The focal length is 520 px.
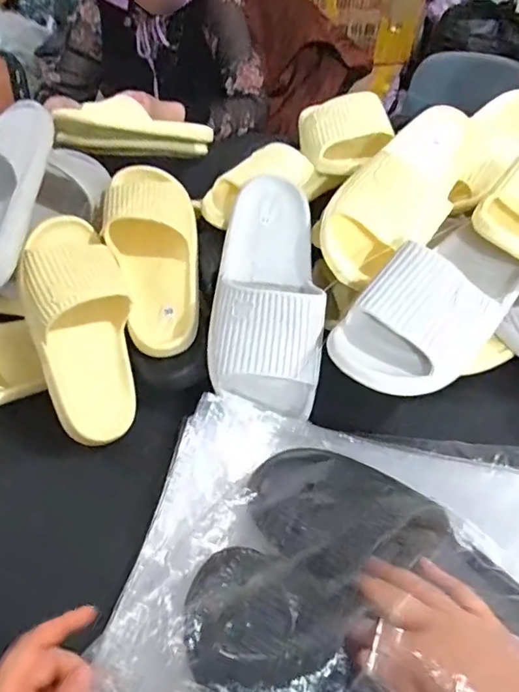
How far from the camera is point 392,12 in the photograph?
2079 millimetres

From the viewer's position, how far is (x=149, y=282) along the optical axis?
585 millimetres

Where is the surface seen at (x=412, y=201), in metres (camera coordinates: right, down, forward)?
(0.157, -0.149, 0.534)

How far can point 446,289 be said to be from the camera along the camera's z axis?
467mm

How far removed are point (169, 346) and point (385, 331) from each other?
0.744ft

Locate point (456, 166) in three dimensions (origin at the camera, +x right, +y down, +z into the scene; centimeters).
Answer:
(21.9, -20.0, 57.6)

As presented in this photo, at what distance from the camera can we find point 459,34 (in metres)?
2.011

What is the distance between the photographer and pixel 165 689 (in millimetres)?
359

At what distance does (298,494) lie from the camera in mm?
418

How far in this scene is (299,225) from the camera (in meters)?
0.564

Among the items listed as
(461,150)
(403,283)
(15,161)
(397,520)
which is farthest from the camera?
(461,150)

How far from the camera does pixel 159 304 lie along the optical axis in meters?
0.579

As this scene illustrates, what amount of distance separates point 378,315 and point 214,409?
179 mm

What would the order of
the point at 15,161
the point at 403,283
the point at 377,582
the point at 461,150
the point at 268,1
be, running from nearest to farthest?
the point at 377,582 < the point at 403,283 < the point at 15,161 < the point at 461,150 < the point at 268,1

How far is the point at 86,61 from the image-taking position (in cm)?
114.5

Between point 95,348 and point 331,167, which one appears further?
point 331,167

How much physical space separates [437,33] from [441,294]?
2.018 m

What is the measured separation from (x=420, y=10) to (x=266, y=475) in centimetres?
231.4

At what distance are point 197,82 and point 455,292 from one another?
0.930 metres

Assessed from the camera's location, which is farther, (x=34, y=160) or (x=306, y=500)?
(x=34, y=160)

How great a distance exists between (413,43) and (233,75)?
57.91 inches

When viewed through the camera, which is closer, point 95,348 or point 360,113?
point 95,348

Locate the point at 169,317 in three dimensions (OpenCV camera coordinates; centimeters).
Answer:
(-9.9, -3.2, 57.3)
